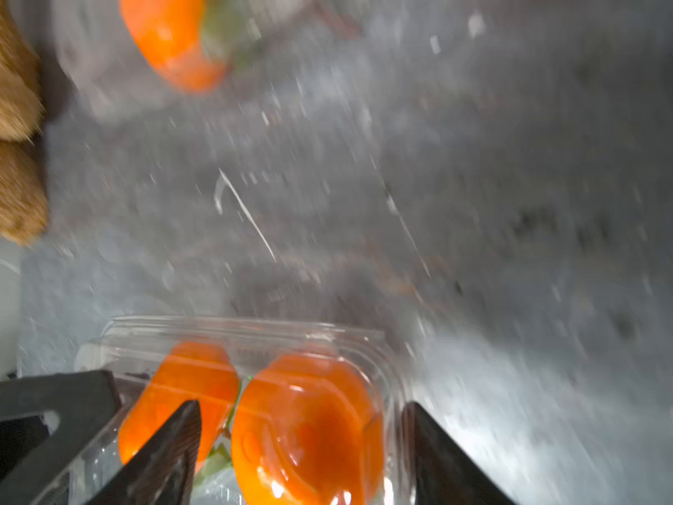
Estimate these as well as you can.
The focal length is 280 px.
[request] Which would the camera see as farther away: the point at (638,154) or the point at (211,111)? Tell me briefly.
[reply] The point at (211,111) is the more distant one.
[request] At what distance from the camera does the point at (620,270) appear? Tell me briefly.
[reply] 0.117 m.
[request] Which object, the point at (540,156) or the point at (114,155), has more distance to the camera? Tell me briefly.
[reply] The point at (114,155) is the farther one.
